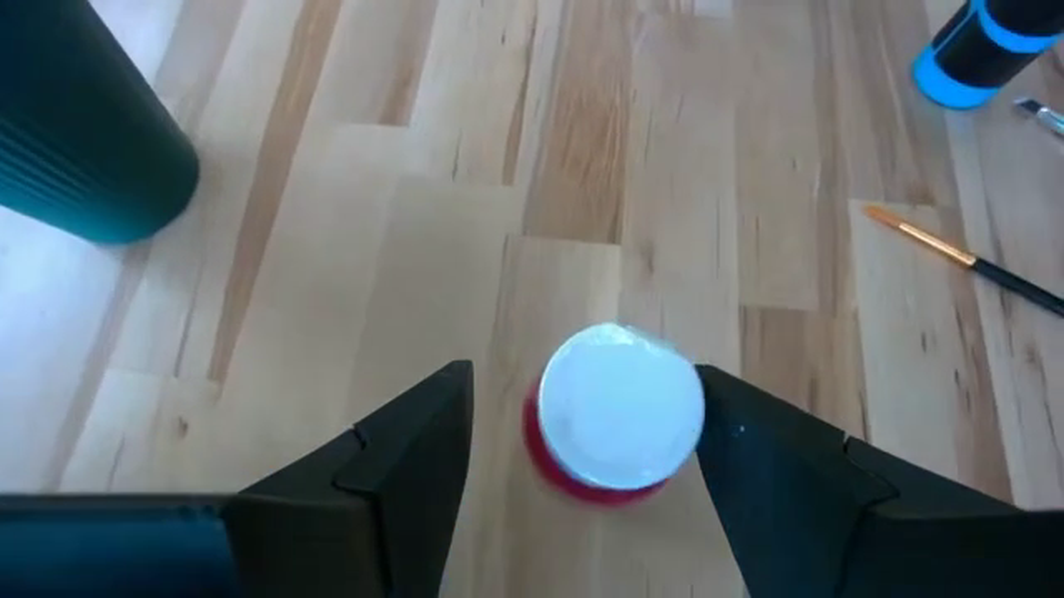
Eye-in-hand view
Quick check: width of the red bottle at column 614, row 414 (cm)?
2.7 cm.
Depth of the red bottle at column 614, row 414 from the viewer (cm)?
8.7 cm.
